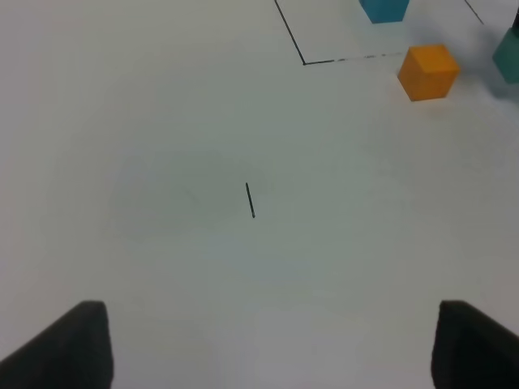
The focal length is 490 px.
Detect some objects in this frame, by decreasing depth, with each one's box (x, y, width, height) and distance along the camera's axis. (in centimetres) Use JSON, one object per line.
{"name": "orange cube", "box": [398, 45, 62, 56], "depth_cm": 49.4}
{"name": "green cube", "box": [493, 28, 26, 55], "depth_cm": 47.7}

